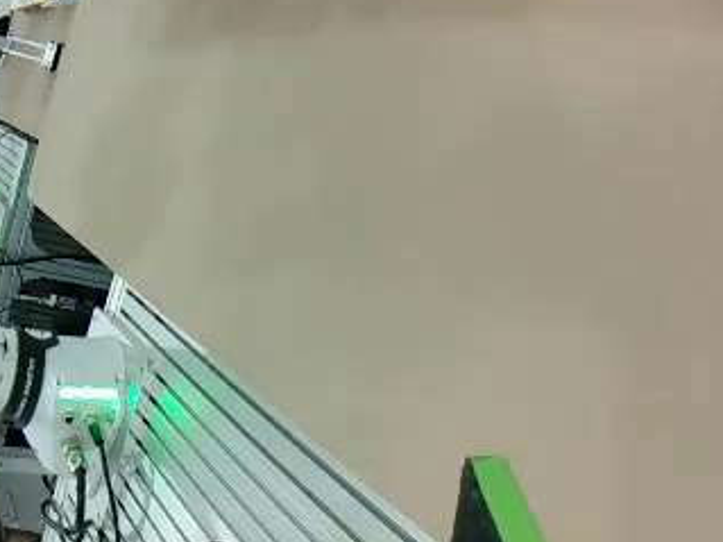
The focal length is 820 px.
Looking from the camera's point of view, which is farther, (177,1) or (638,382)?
(177,1)

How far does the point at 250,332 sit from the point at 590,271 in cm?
26.2

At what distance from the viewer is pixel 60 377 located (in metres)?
0.977

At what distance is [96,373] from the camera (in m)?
0.994

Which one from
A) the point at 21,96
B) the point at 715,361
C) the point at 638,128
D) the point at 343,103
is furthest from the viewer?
the point at 21,96

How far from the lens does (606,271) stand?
0.317 meters

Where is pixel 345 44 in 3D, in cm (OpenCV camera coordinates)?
(-0.8, -14.1, 50.0)

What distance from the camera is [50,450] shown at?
1004mm

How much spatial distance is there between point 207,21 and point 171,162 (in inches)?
5.03

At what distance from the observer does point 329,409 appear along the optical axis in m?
0.441

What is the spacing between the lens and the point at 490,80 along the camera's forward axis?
388 millimetres

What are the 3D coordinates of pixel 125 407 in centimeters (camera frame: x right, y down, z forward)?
(-29.5, 17.3, 99.6)

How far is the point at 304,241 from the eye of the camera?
19.37 inches

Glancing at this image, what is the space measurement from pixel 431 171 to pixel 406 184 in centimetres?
1.8

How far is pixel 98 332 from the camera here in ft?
3.810

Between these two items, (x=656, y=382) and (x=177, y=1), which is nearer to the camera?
(x=656, y=382)

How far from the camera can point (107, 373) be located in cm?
100.1

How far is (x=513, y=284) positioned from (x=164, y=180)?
1.359ft

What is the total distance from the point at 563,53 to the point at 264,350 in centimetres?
26.0

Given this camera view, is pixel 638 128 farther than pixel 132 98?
No

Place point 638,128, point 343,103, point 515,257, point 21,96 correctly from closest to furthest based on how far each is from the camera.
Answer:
point 638,128, point 515,257, point 343,103, point 21,96

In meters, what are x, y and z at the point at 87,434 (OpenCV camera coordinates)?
(-0.346, 0.210, 0.991)

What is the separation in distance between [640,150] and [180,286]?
403 mm
